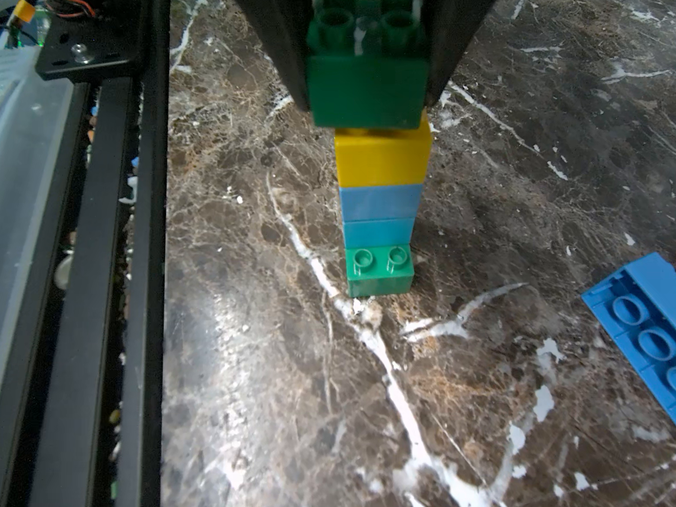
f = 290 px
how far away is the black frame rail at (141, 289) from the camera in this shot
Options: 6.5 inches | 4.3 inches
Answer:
6.5 inches
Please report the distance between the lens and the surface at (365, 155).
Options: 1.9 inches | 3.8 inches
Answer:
3.8 inches
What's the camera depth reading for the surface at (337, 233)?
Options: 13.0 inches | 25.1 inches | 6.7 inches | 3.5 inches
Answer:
6.7 inches
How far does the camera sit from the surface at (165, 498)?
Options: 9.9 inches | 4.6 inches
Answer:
4.6 inches
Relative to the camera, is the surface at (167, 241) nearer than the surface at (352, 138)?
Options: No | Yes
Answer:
No
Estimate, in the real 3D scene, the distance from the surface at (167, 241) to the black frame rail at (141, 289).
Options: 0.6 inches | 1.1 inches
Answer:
1.1 inches
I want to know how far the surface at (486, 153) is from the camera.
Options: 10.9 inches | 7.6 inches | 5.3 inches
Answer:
7.6 inches
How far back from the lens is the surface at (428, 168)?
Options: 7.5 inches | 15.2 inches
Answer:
7.5 inches
